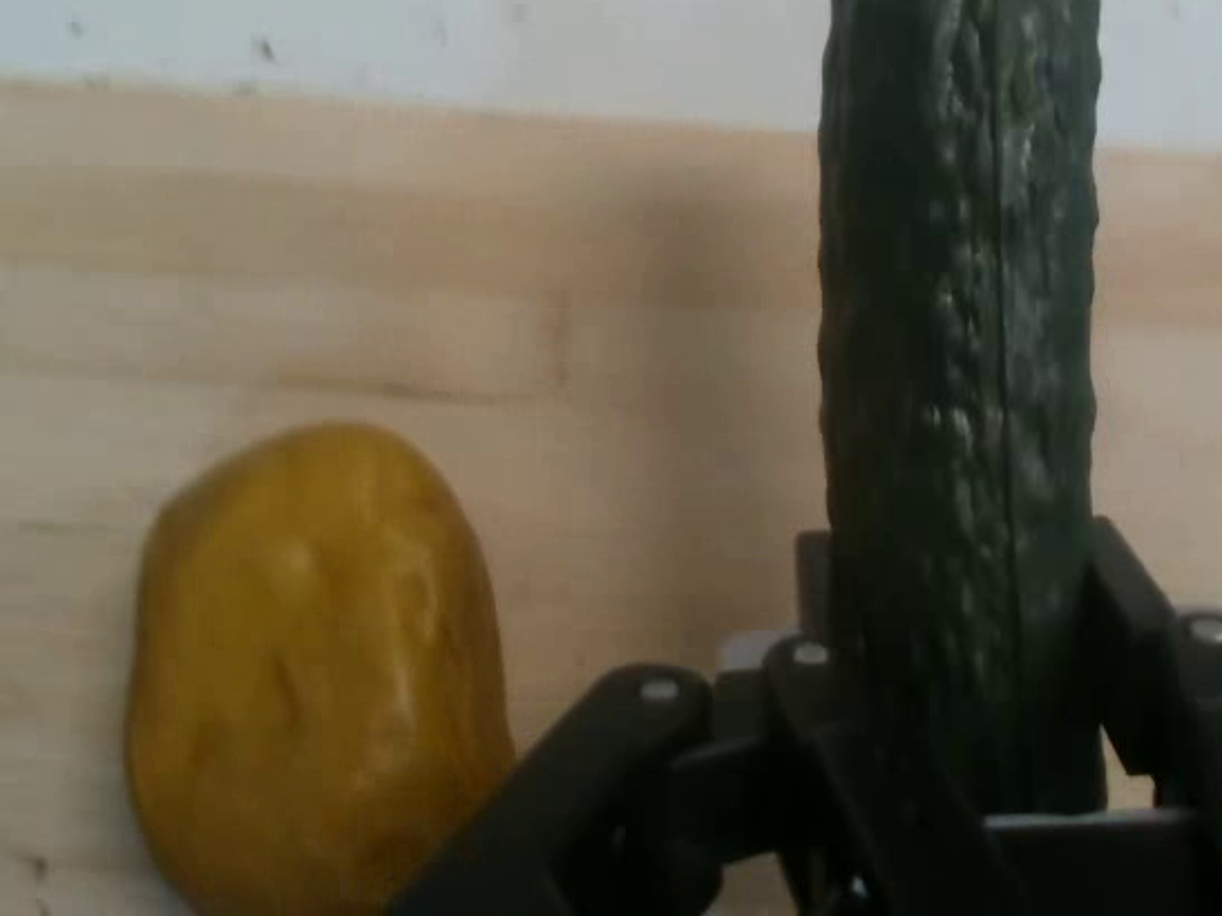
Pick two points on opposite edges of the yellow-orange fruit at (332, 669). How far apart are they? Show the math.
Physical size ~ 5.9 cm
Edges: (130, 669), (503, 669)
Size in the image = 503 - 130 = 373 px
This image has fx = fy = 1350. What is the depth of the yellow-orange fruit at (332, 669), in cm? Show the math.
Depth = focal length * physical size / size in the image = 1350 * 5.9 / 373 = 21.4 cm
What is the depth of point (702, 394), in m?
0.281
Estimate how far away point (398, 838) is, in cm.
20.4
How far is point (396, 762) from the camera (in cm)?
20.5
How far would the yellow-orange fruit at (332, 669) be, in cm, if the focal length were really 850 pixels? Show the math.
Depth = focal length * physical size / size in the image = 850 * 5.9 / 373 = 13.4 cm
